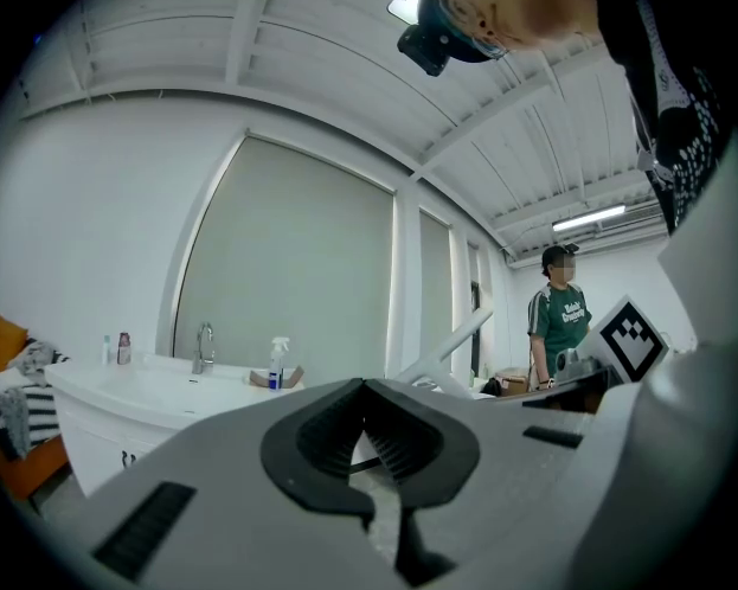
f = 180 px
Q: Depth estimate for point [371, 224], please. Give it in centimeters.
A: 158cm.
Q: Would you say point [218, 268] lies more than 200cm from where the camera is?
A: No.
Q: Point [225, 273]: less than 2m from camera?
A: Yes.
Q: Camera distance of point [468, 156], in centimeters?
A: 153cm.
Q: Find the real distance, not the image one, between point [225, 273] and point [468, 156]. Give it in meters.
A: 2.49m.
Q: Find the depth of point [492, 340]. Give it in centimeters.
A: 230cm.
